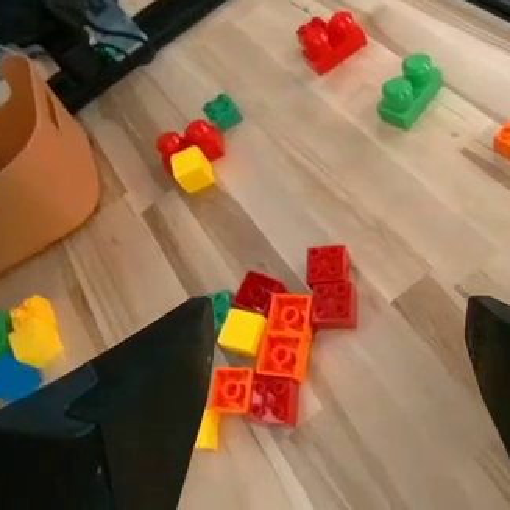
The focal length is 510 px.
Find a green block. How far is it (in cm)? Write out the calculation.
Pixel: (410, 89)
Edges: (384, 121), (431, 62)
Span in pixels = √((431 − 384)² + (121 − 62)²) = 75 px
True span ≈ 6.6 cm
Distance = focal length × true span ÷ span in pixels = 510 × 6.6 ÷ 75 = 44.9 cm
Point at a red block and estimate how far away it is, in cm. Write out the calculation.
Pixel: (331, 41)
Edges: (304, 55), (355, 21)
Span in pixels = √((355 − 304)² + (55 − 21)²) = 61 px
True span ≈ 6.2 cm
Distance = focal length × true span ÷ span in pixels = 510 × 6.2 ÷ 61 = 51.8 cm
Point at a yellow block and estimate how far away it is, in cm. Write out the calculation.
Pixel: (189, 161)
Edges: (183, 151), (201, 189)
Span in pixels = √((201 − 183)² + (189 − 151)²) = 42 px
True span ≈ 4.1 cm
Distance = focal length × true span ÷ span in pixels = 510 × 4.1 ÷ 42 = 49.8 cm
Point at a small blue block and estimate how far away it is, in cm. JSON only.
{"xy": [13, 378], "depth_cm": 44.2}
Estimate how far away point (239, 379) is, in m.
0.385
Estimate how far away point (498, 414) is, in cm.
9.3
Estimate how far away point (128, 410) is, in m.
0.065
